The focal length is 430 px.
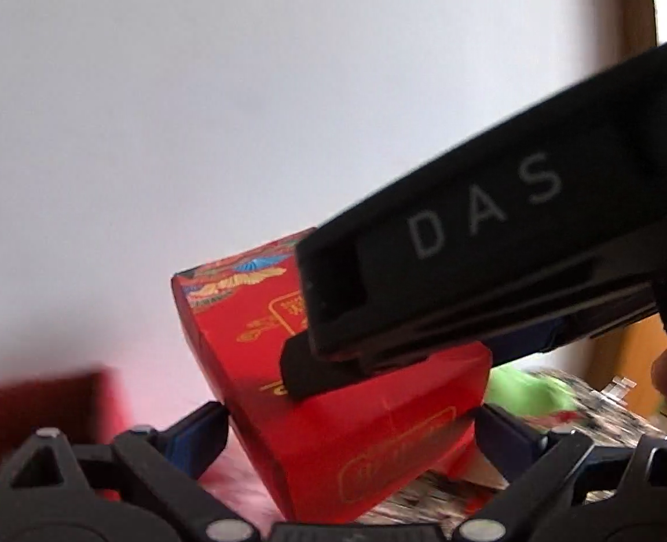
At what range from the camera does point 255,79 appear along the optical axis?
275mm

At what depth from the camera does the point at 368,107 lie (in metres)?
0.314

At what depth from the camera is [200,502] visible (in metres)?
0.067

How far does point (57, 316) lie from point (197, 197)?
131 millimetres

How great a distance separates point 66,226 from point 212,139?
11.4cm

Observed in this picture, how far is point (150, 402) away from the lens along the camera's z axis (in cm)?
30.0

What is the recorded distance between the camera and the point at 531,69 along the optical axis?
15.16 inches

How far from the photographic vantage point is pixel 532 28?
1.249 feet

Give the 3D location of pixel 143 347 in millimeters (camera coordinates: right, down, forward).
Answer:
(-138, 53, 289)

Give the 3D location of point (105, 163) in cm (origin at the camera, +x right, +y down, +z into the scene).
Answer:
(-14.9, -7.3, 24.8)

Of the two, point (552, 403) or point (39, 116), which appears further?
point (552, 403)

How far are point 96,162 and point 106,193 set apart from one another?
22 mm

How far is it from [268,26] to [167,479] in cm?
29.2

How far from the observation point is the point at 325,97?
0.298 meters

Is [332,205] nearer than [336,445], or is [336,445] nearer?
[336,445]

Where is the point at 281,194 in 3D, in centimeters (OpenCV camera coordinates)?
(-3.7, -5.5, 30.4)

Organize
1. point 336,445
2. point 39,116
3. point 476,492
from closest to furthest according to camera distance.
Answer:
point 336,445
point 39,116
point 476,492

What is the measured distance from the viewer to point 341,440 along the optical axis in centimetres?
10.2

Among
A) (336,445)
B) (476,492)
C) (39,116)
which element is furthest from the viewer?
(476,492)

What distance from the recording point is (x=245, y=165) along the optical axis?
0.288 m

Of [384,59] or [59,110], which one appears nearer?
[59,110]

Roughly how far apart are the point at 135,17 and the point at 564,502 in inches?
12.83

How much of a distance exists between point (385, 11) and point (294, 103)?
0.379 feet
